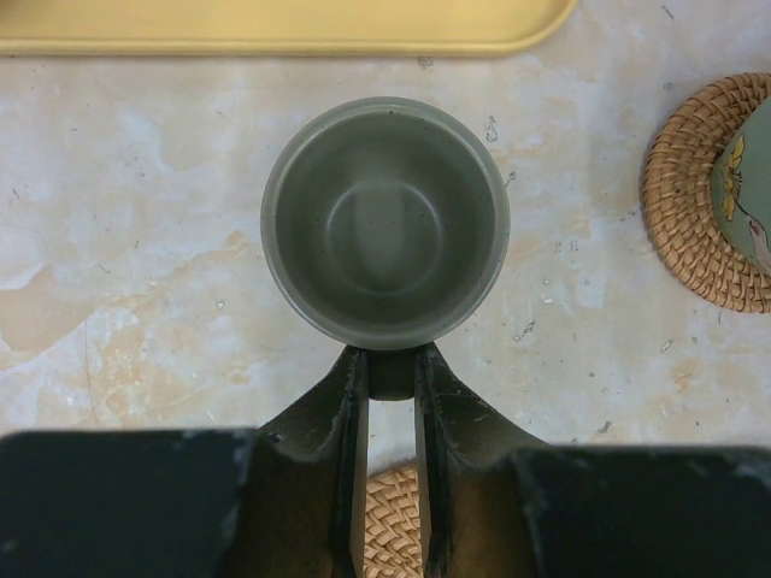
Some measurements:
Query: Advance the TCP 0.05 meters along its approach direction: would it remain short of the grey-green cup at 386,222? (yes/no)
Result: no
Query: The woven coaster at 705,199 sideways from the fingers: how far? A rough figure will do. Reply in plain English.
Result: Centering the tool tip on the woven coaster at 705,199 calls for a sideways translation of 0.13 meters to the right.
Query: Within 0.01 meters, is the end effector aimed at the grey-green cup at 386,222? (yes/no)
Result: no
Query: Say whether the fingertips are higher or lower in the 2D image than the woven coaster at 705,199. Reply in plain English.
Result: In the 2D image, the fingertips appear lower than the woven coaster at 705,199.
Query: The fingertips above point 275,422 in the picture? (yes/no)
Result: Yes.
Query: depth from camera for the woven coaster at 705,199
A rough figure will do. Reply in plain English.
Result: The woven coaster at 705,199 has a depth from the camera of 0.19 meters.
